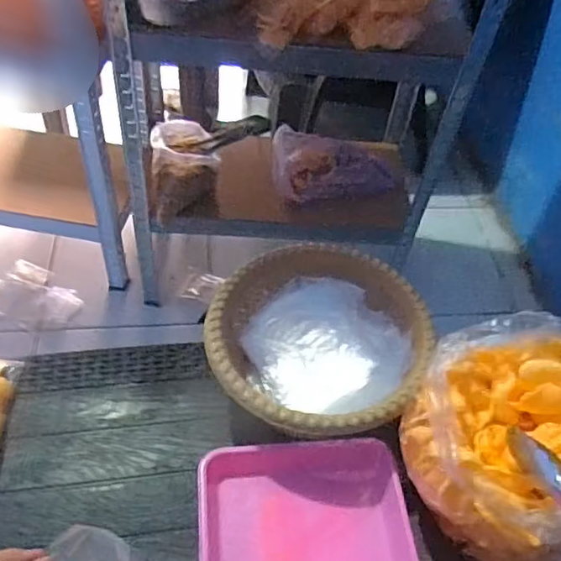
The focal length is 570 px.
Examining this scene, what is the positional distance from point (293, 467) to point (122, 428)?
238mm

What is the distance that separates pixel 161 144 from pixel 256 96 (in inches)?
39.56

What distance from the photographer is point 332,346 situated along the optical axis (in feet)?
2.549

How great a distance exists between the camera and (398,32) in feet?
3.033

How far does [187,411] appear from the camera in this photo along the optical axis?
76.3cm

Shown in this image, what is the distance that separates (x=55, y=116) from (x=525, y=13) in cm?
139.1

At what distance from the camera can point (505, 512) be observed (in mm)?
533

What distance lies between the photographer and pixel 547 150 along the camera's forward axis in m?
1.601

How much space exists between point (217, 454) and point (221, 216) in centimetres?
70.2

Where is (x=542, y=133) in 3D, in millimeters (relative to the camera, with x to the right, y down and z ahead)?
(744, -416, 1611)

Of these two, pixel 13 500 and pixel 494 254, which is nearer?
pixel 13 500

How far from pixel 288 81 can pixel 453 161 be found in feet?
1.980

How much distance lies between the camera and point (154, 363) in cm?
81.4

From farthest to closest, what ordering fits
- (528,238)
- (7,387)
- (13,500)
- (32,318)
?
(528,238) → (32,318) → (7,387) → (13,500)

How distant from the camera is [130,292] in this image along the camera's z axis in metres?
1.454

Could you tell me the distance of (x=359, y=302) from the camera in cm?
79.0

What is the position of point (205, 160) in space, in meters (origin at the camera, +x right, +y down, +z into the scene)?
(-0.153, -0.244, 1.156)

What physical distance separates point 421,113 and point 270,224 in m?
0.473

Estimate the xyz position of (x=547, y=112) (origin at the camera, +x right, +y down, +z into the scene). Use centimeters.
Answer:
(74.8, -47.2, 159.2)

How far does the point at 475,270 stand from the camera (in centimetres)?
176.3

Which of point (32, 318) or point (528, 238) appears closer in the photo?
point (32, 318)

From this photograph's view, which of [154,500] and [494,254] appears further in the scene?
[494,254]

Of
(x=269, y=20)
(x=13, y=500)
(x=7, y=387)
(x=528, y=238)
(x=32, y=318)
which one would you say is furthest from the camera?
(x=528, y=238)
